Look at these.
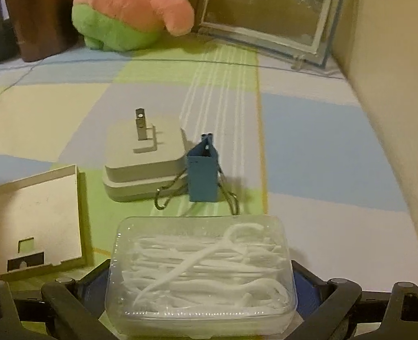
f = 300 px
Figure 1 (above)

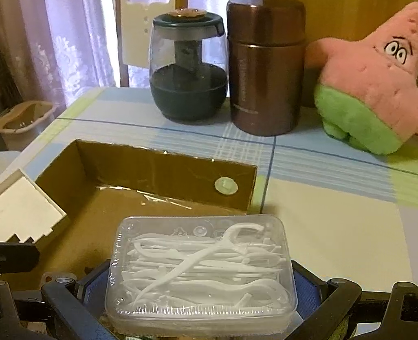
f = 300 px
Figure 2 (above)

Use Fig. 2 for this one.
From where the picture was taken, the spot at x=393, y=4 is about 35.1 centimeters away.
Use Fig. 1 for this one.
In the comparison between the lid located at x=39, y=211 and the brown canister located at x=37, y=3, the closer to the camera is the lid.
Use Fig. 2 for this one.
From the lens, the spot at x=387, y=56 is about 33.6 centimeters away.
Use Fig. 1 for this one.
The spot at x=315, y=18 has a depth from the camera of 33.3 centimeters.
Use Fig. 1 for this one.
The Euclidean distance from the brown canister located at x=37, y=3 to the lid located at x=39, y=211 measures 37.7 centimeters.
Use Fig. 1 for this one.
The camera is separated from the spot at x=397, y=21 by 22.4 centimeters.
